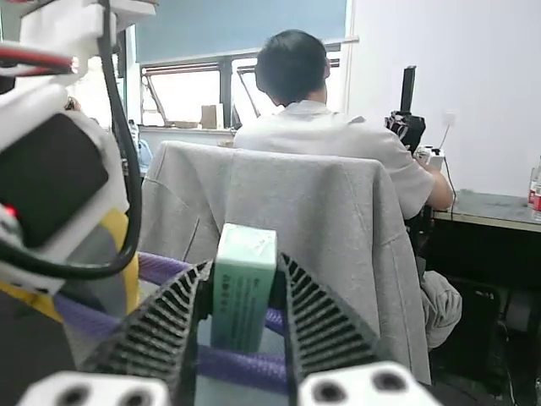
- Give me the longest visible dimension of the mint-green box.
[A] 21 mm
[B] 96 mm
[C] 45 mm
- [C] 45 mm
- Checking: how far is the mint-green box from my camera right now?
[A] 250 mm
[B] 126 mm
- [B] 126 mm
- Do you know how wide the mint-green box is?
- 19 mm
